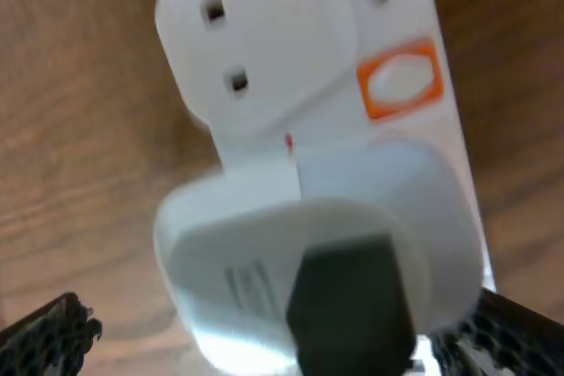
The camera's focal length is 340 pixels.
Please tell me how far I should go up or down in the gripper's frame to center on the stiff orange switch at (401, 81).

up 6.0 centimetres

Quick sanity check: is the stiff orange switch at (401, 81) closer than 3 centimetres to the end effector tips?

no

